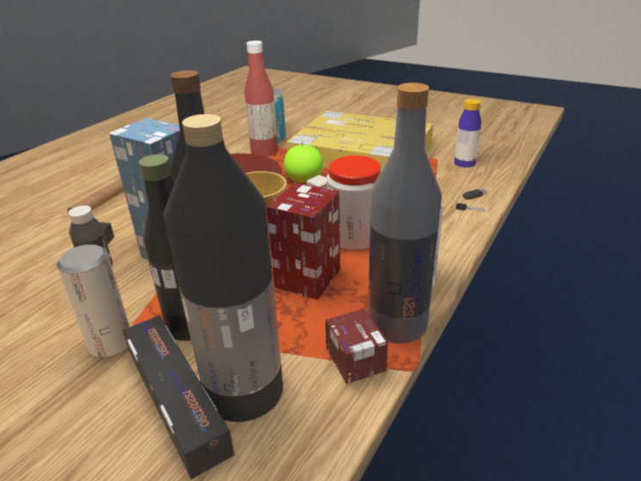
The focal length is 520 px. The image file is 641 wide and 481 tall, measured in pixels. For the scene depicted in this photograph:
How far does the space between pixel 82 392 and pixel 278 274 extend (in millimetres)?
276

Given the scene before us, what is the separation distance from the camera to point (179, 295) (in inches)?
23.81

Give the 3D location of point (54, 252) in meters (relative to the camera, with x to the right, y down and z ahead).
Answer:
(-0.425, 0.019, 0.822)

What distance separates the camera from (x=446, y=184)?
0.978 meters

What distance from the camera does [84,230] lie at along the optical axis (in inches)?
28.76

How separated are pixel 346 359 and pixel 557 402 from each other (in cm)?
140.7

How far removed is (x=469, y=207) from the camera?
895mm

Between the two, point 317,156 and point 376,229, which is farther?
point 317,156

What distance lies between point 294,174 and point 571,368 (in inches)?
53.92

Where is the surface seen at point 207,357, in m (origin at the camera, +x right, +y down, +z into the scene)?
(-0.109, 0.112, 0.496)

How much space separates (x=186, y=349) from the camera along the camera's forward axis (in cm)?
63.2

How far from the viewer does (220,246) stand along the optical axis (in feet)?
1.384

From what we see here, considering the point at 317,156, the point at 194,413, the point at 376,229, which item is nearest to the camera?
the point at 194,413

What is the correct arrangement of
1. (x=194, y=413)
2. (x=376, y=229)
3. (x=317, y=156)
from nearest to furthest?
1. (x=194, y=413)
2. (x=376, y=229)
3. (x=317, y=156)

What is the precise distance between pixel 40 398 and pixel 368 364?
1.202ft

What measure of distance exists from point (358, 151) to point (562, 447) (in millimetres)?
1158

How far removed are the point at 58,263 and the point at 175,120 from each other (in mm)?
838

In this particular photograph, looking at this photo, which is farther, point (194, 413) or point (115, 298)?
point (115, 298)

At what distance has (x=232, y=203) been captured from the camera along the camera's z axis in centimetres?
41.8

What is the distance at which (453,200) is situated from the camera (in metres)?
0.924

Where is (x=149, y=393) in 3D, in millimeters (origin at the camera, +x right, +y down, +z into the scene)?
(-187, 168, 568)

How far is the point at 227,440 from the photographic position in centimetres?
49.2
